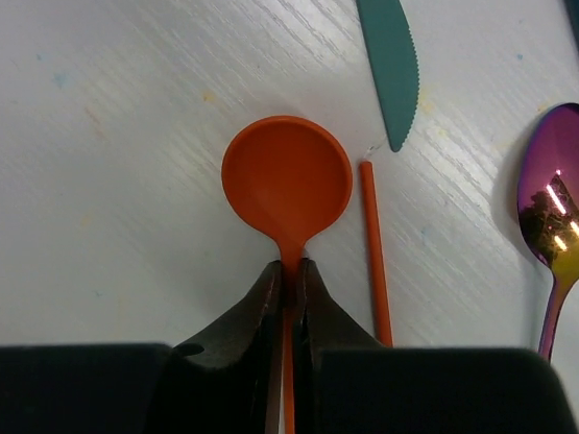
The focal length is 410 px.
Which is nearer in depth, the point at (414, 77) or the point at (80, 218)? Reply in plain English.
The point at (414, 77) is closer.
How far into the scene is the point at (467, 215), counting from the camera? Reply in plain English.
It's 5.5 in away.
Based on this photo, what's the distance between the point at (80, 218) and the point at (58, 242)? Reply in plain English.
approx 0.5 in
depth from camera for the point at (58, 242)
Reply in plain English.
Approximately 5.9 in.
how about the point at (577, 52), is it farther than 3 in from the camera
True or false?
True.
Please compute the straight-line distance between the point at (414, 77) and the point at (319, 208). Reply in plain English.
Around 2.0 in.
What's the distance to the point at (171, 79) from the camera position? Reply in plain English.
It's 5.2 in away.
distance from camera to the point at (319, 208)? Reply in plain English.
Its depth is about 5.2 in.
